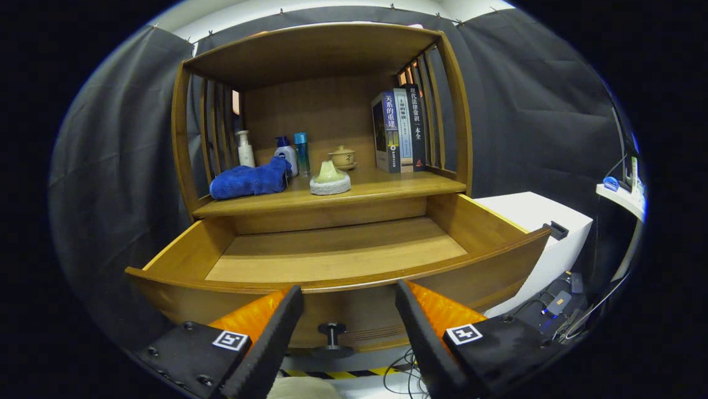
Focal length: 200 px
### Which of the two, the point at (x=256, y=290) or the crumpled blue cloth at (x=249, y=179), is further from the camera?
A) the point at (x=256, y=290)
B) the crumpled blue cloth at (x=249, y=179)
B)

### Can you tell how far the point at (x=304, y=248) is from the camera?
A) 0.401 metres
B) 0.707 metres
A)

### Tell me how far into the scene the small lidded ceramic cup at (x=342, y=158) sits, measured from the camera.
A) 1.214 metres
B) 0.586 metres
C) 0.283 metres
D) 0.137 metres
B)

### If I'm looking through this camera, how far away is the slim blue bottle at (x=302, y=154)?
A) 0.585 metres
B) 1.228 metres
A)

### What's the camera depth reading for the wooden hood at (x=315, y=49)?
A) 0.326 metres
B) 0.206 metres
C) 0.130 metres
A)

### How much farther away does the white pump bottle at (x=244, y=148) sit than the drawer at (x=340, y=254)?
A) 0.168 metres
B) 0.335 metres
A)

### Compute the norm of the vector from the slim blue bottle at (x=302, y=154) to the crumpled blue cloth at (x=249, y=179).
A) 0.114 metres
B) 0.056 metres
C) 0.471 metres
D) 0.232 metres
D)

